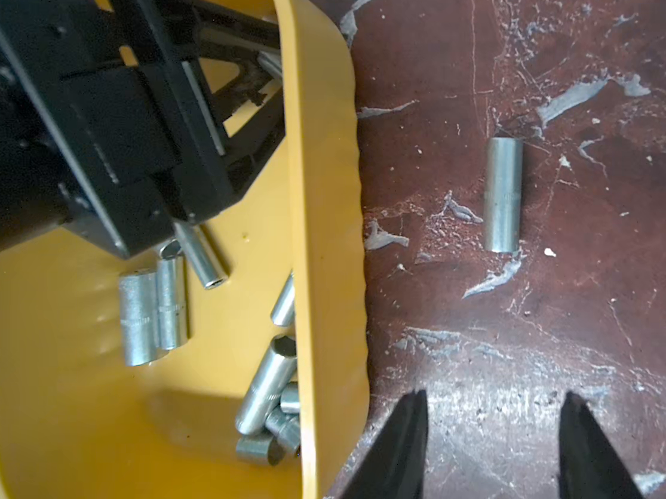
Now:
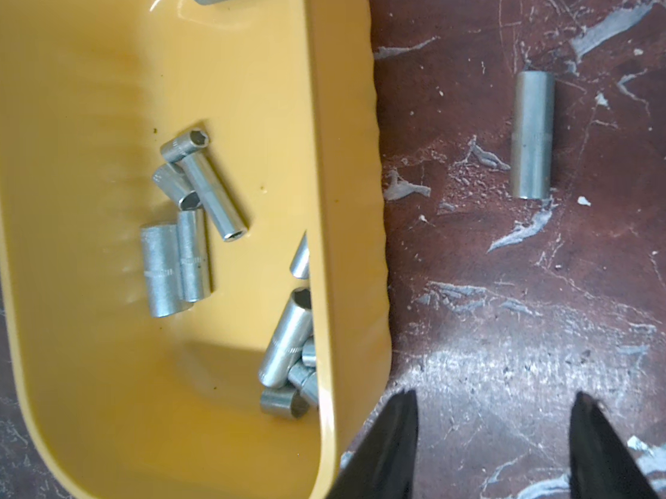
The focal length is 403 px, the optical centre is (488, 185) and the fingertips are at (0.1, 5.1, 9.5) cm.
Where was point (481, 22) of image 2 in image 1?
[456, 89]
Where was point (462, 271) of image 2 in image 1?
[438, 317]
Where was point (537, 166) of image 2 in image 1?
[507, 222]
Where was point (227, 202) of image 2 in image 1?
[209, 251]
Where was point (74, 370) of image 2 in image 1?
[44, 424]
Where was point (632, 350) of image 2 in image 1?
[595, 390]
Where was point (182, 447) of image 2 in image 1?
out of view
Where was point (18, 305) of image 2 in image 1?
out of view
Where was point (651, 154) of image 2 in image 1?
[608, 211]
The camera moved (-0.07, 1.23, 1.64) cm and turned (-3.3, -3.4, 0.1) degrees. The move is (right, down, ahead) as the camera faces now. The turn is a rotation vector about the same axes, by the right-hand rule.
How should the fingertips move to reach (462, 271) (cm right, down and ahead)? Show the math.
Same point in image 1: (438, 317)
Lens distortion: small, but non-square pixels can throw off triangulation
Estimated depth ~ 19.1 cm
Right of the camera ~ -1.2 cm
Down from the camera ~ 3.8 cm
Offset = (right, down, depth) - fingertips = (-1.2, 3.8, 19.1) - (0.1, 5.1, 9.5) = (-1.3, -1.3, 9.6) cm
Is that point where the fingertips would close? no
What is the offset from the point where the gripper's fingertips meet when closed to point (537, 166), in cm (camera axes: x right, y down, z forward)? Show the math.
Same point in image 1: (507, 222)
Lens distortion: small, but non-square pixels can throw off triangulation
Estimated depth ~ 16.3 cm
Right of the camera = (x - centre x) * depth / focal length = (537 - 488) * 16.3 / 403 = 2.0 cm
Down from the camera = (y - centre y) * depth / focal length = (166 - 185) * 16.3 / 403 = -0.8 cm
Offset = (right, down, depth) - fingertips = (2.0, -0.8, 16.3) - (0.1, 5.1, 9.5) = (1.9, -5.9, 6.8) cm
Is that point where the fingertips would close? no
